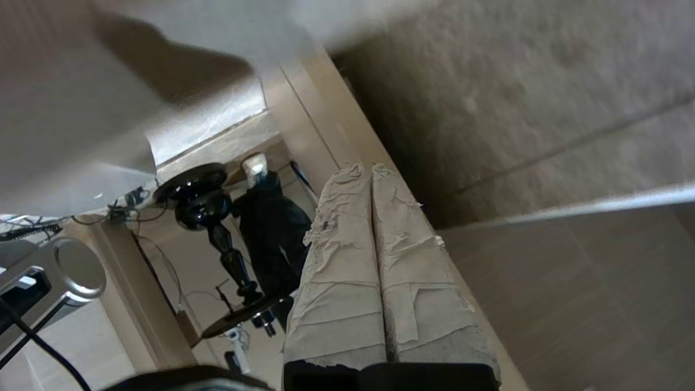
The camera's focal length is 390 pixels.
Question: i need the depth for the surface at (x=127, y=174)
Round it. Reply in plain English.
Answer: 61 centimetres, roughly.

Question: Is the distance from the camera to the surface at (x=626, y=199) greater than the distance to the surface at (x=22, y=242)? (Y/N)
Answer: N.

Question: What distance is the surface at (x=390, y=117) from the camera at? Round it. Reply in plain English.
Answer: Around 67 centimetres.

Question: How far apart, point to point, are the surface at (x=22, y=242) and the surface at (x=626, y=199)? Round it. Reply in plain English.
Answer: Close to 77 centimetres.

